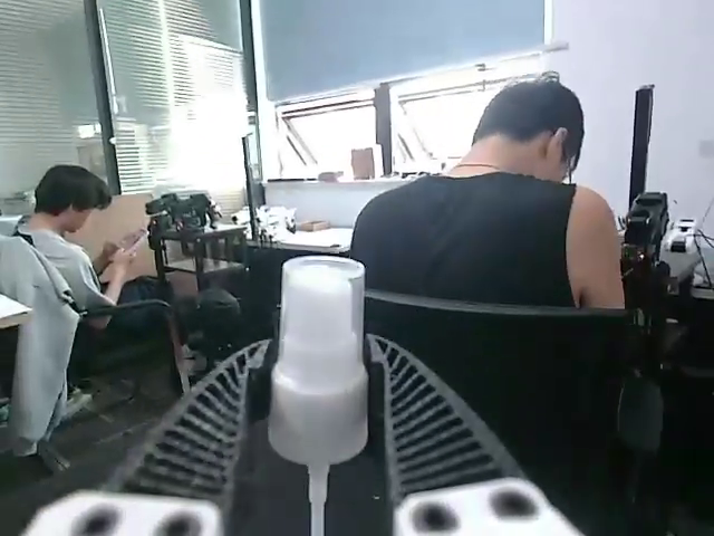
The point at (167, 114) — depth?
about 278 cm
What's the distance from my viewpoint to the point at (156, 54)?
about 270 cm
Is the point at (61, 345) nearer to the point the photo was taken from than the point at (594, 48)?
yes
Is distance camera to the point at (319, 191) smaller than 600 cm?
yes
does the point at (79, 77) sit further than 100 cm away from the lens
yes
Estimate the distance from the camera to the point at (340, 92).
about 270 cm
